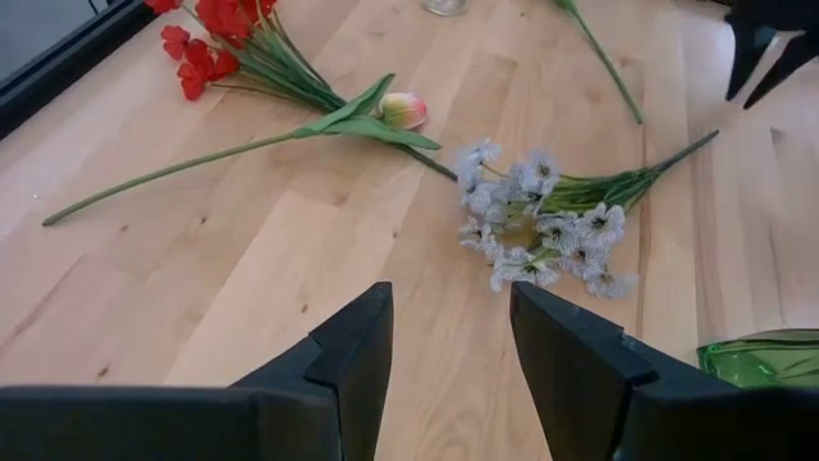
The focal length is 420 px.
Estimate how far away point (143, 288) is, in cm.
26.7
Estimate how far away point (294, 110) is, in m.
0.36
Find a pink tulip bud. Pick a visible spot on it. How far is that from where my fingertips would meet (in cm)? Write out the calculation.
Where the fingertips would meet: at (451, 307), depth ≈ 11.0 cm
Pink tulip bud: at (401, 109), depth ≈ 34.5 cm
Forward = object depth - fingertip depth = 34.5 - 11.0 = 23.5 cm
Right of the fingertips ≈ -2.0 cm
Down from the fingertips ≈ -12.3 cm
Straight-line distance = √(forward² + right² + down²) = √(23.5² + (-2.0)² + (-12.3)²) = 26.6 cm
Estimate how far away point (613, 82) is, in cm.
45.0
